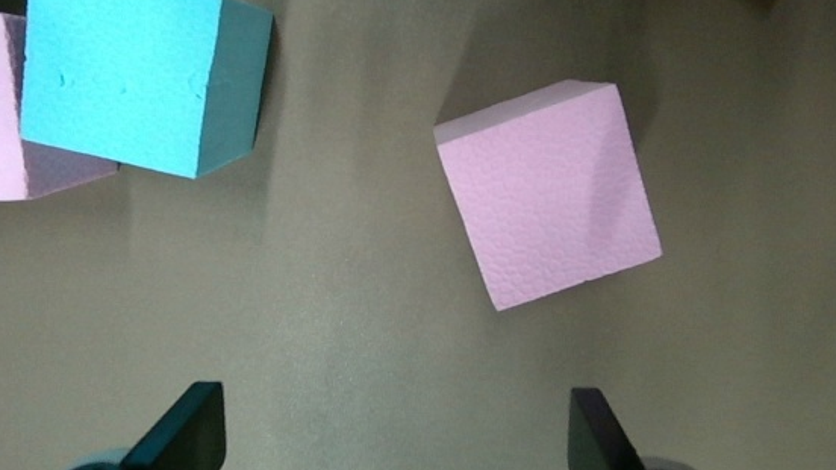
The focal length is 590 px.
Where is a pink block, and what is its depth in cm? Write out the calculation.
Pixel: (539, 166)
Edges: (462, 219), (635, 161)
Span in pixels = √((635 − 462)² + (219 − 161)²) = 182 px
True span ≈ 5.8 cm
Depth = focal length × true span / span in pixels = 590 × 5.8 / 182 = 18.8 cm
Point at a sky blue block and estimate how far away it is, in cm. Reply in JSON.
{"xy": [146, 68], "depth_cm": 18.4}
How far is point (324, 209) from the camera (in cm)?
25.5
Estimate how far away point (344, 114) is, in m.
0.25
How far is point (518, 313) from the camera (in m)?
0.27
